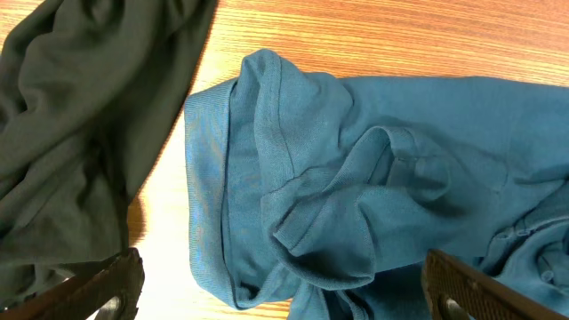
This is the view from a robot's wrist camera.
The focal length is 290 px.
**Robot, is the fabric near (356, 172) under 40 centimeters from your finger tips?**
Yes

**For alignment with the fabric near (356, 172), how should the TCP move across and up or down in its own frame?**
Right by 6.0 centimeters; down by 4.2 centimeters

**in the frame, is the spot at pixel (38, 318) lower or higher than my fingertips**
Lower

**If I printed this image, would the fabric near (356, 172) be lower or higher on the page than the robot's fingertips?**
Higher

